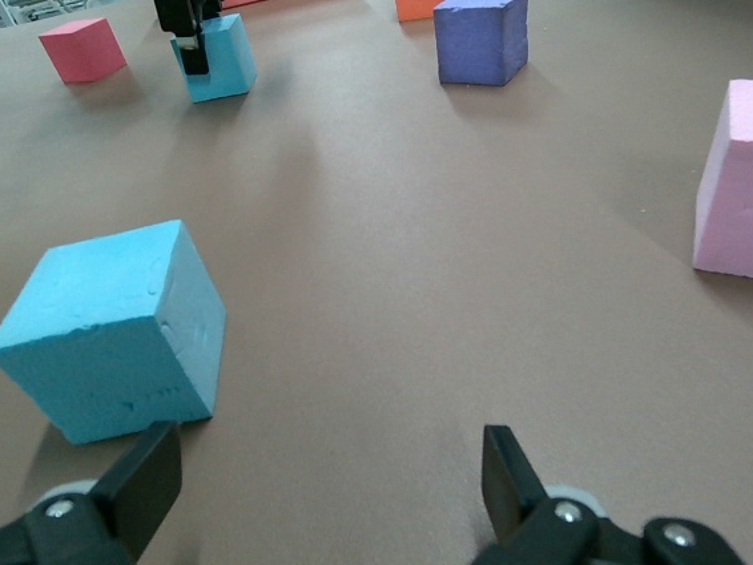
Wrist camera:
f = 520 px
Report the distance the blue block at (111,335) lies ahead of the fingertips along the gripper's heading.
about 1.9 cm
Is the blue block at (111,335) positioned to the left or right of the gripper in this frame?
left
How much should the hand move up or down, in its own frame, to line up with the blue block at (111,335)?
up: 2.7 cm
